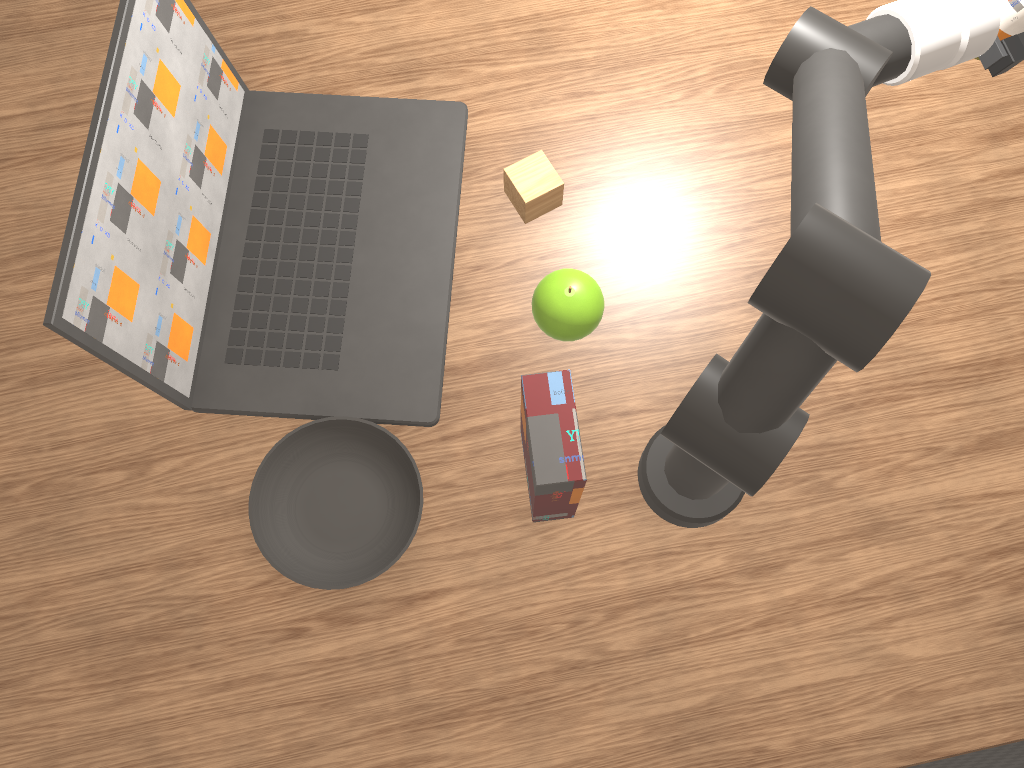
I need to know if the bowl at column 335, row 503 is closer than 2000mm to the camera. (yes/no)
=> Yes.
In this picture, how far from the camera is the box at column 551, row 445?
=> 697mm.
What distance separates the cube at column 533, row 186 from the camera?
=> 909mm.
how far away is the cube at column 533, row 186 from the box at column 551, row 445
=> 322mm.
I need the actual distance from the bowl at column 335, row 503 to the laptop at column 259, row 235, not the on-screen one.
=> 288mm.
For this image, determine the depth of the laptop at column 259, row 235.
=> 929mm.
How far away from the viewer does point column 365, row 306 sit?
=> 906mm.
